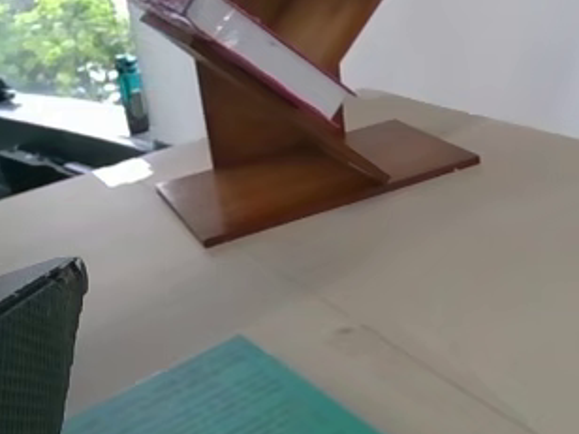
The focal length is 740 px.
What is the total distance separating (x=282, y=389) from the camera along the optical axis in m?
0.40

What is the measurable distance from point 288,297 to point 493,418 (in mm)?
181

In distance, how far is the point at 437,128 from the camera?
2.739 feet

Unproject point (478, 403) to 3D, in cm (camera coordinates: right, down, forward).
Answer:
(10.3, 10.1, 40.7)

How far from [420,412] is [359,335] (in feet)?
0.26

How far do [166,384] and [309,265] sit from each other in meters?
0.18

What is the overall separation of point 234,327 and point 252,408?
117mm

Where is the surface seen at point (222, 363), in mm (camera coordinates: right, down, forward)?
(-38, 85, 430)

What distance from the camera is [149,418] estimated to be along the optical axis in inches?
15.67

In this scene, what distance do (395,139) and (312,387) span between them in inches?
17.21

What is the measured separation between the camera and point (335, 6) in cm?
66.8

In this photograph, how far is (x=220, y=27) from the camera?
19.71 inches

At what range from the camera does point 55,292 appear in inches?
3.67

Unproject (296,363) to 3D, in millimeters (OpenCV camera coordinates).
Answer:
(4, 91, 462)

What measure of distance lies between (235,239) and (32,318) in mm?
551

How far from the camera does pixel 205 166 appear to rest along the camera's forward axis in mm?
811

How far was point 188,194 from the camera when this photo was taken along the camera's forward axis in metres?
0.72

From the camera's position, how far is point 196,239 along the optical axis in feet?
2.12
